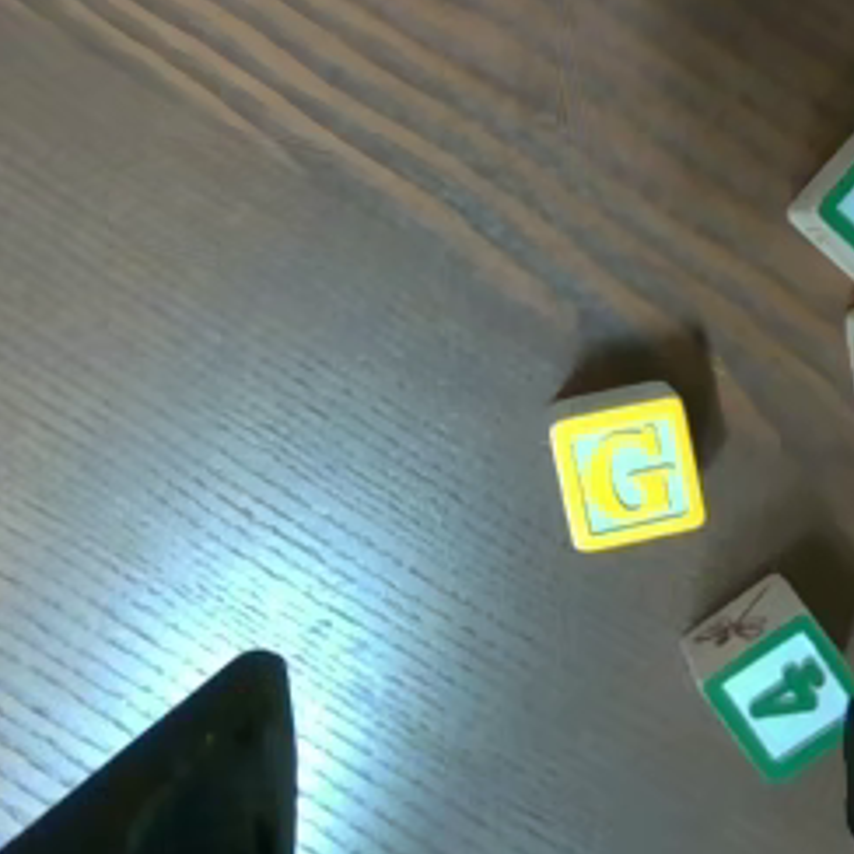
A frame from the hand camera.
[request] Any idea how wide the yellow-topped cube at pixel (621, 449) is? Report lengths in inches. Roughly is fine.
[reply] It measures about 1 inch.
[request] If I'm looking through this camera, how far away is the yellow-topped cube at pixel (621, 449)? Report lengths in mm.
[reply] Its depth is about 251 millimeters.
